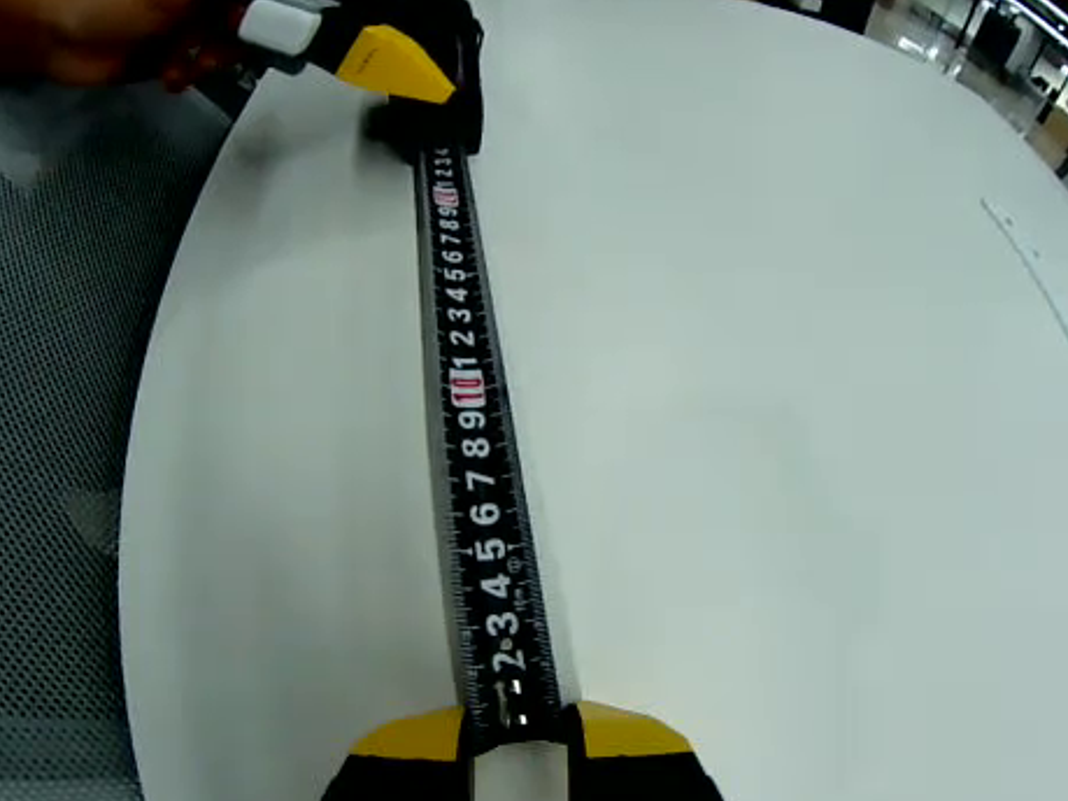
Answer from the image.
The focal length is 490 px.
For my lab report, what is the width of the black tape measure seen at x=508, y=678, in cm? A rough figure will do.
It measures about 2 cm.
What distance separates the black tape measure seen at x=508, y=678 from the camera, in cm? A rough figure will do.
The camera is 11 cm from the black tape measure seen at x=508, y=678.
